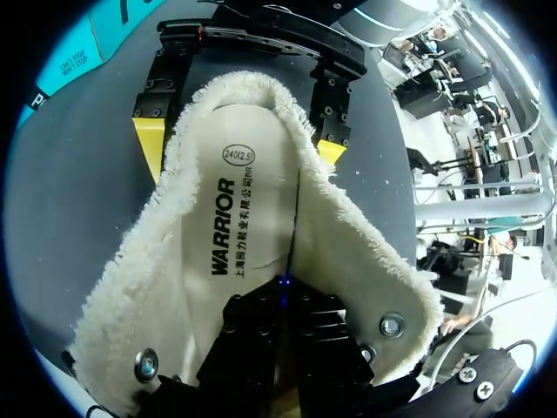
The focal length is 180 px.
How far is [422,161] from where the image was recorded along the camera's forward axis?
695mm

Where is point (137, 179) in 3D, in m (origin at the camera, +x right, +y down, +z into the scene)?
(-0.097, -0.023, 0.093)

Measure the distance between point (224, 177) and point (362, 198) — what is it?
12.5 cm

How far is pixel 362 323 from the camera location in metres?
0.07

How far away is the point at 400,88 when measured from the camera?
133.6 centimetres

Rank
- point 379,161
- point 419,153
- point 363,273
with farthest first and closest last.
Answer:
point 419,153 > point 379,161 > point 363,273

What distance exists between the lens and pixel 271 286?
0.10 m

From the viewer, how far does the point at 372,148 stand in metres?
0.17

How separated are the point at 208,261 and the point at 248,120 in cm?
7.9

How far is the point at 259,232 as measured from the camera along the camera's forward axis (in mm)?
98

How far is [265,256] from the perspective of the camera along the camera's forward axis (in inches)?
3.99

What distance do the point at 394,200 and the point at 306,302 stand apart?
0.16 metres

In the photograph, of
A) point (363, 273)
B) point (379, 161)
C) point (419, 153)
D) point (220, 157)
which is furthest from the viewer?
point (419, 153)

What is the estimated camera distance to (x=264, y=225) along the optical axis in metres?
0.10

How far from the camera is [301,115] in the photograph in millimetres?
86

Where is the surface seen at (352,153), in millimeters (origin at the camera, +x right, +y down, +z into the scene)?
(65, -58, 159)

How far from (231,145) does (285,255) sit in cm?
6.8

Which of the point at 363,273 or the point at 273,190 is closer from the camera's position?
the point at 363,273

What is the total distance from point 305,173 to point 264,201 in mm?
27

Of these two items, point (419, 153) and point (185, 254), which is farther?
point (419, 153)

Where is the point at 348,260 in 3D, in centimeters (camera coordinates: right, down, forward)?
(2.8, 2.0, 7.4)

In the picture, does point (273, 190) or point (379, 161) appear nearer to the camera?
point (273, 190)

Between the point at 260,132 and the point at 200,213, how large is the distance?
0.05 m
